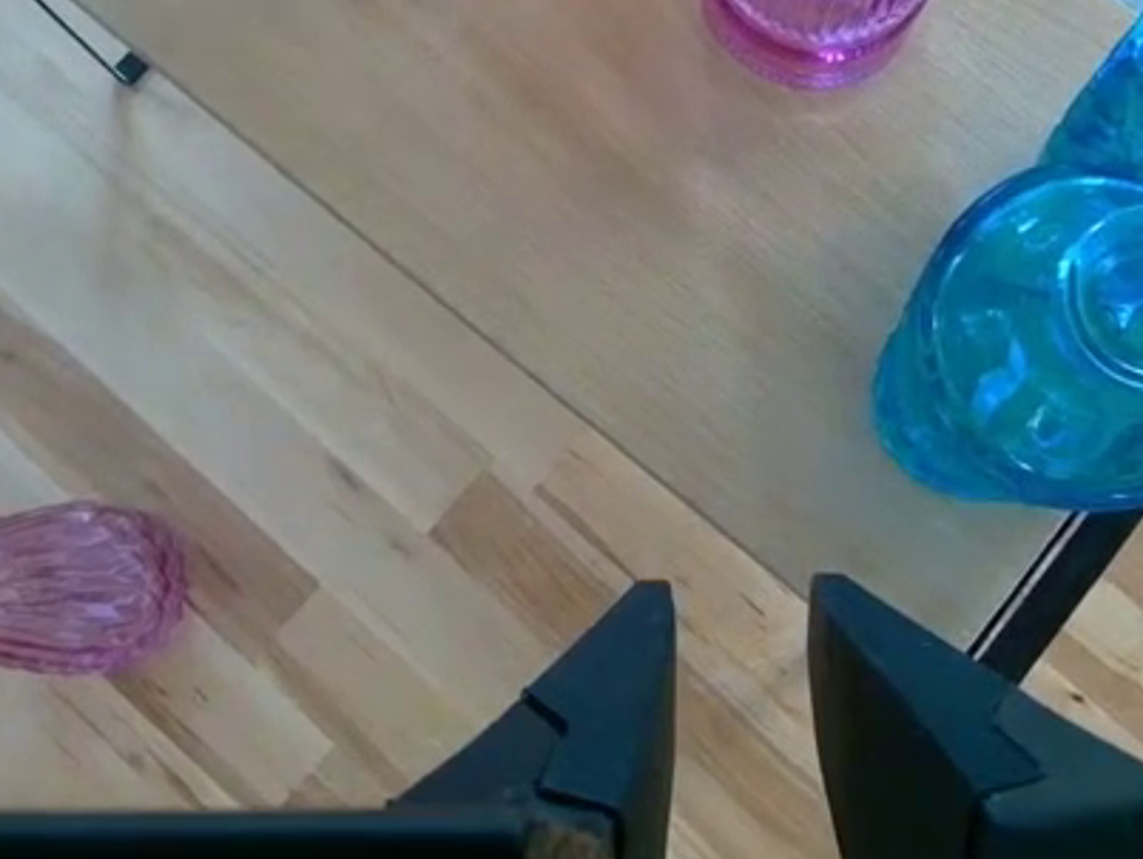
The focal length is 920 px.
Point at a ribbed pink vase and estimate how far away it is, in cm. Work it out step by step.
Position in the image: (811, 4)
Endpoints: (709, 17), (916, 17)
Size in the image = 916 - 709 = 207 px
Real size ≈ 5.6 cm
Distance from the camera = focal length · real size / size in the image = 920 · 5.6 / 207 = 24.9 cm
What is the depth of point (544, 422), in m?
0.40
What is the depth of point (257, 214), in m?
0.41
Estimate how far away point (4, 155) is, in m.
0.41
